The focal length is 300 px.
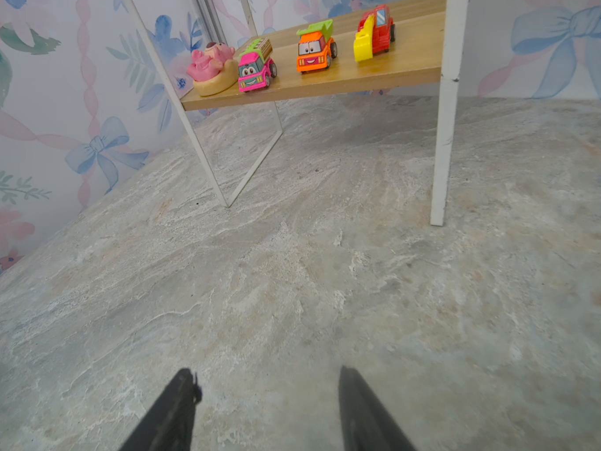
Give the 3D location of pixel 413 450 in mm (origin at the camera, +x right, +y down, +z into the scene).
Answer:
(23, 44, 67)

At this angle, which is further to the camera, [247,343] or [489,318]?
[247,343]

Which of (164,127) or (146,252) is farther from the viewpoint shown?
(164,127)

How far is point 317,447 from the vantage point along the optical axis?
0.737 ft

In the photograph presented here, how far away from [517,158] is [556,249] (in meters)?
0.127

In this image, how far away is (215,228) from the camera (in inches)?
16.61

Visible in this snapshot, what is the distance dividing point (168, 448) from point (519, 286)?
0.296 meters

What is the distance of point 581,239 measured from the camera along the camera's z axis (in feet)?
0.955

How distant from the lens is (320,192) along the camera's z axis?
41.8 cm

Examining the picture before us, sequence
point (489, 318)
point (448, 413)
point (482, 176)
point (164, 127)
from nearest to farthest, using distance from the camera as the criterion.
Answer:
1. point (448, 413)
2. point (489, 318)
3. point (482, 176)
4. point (164, 127)

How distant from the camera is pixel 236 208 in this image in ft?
1.443

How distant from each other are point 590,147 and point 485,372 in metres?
0.284

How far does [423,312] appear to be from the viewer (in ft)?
0.907

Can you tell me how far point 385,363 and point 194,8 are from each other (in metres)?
0.819

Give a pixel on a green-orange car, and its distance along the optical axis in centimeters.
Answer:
(316, 49), 26.6 centimeters

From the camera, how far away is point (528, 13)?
41.8cm

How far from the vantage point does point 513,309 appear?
0.263 metres

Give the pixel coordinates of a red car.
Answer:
(375,33)

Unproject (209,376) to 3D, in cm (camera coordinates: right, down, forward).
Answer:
(-8.8, 13.3, 27.6)

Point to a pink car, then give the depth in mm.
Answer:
(255, 68), 275 mm
